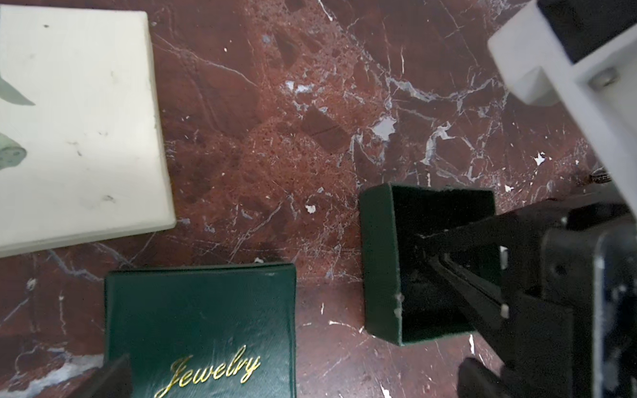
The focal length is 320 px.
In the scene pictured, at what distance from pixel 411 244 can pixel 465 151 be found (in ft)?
0.322

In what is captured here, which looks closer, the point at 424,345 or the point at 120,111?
the point at 120,111

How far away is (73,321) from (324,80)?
0.601 feet

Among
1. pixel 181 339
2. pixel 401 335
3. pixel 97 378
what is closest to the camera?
pixel 97 378

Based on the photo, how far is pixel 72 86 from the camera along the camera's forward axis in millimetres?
119

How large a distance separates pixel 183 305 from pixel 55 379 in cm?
6.2

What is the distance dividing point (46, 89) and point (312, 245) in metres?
0.141

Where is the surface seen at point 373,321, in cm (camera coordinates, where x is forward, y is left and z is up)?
(18.9, -3.1, -6.6)

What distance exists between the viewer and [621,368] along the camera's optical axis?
0.102m

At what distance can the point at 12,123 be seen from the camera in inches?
4.29

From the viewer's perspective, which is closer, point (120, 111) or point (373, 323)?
point (120, 111)

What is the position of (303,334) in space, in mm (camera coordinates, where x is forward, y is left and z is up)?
(182, 9, -71)

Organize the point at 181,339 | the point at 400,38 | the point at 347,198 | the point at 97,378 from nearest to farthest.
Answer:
the point at 97,378, the point at 181,339, the point at 347,198, the point at 400,38

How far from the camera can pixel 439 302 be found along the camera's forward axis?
0.686 feet

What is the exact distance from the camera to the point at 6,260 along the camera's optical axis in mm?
131

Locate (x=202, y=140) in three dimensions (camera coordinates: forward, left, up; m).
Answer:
(0.173, 0.064, 0.030)

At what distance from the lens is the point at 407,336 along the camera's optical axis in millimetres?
181

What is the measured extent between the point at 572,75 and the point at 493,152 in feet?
0.534

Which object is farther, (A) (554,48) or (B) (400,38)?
(B) (400,38)

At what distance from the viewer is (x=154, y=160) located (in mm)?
128

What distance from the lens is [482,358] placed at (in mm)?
232

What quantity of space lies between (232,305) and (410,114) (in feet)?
0.564

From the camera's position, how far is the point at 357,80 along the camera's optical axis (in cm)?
22.2
